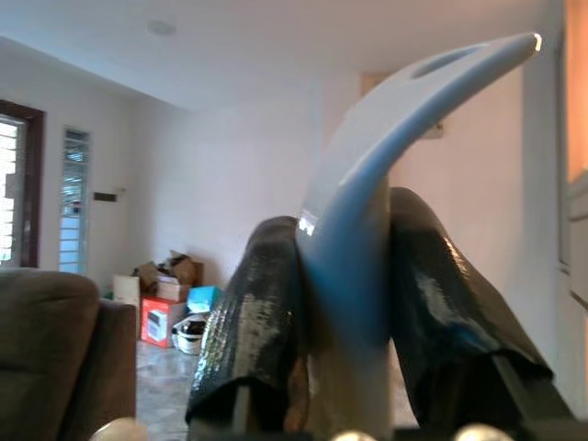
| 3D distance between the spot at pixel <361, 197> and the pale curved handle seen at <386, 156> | 0.3 in |
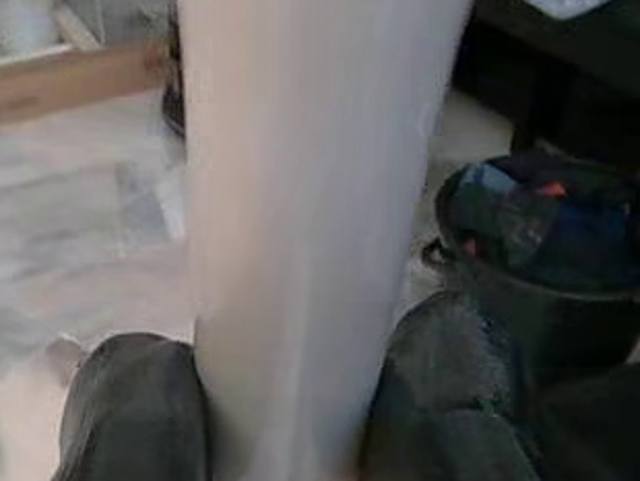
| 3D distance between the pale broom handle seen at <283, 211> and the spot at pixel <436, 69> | 0.7 in |
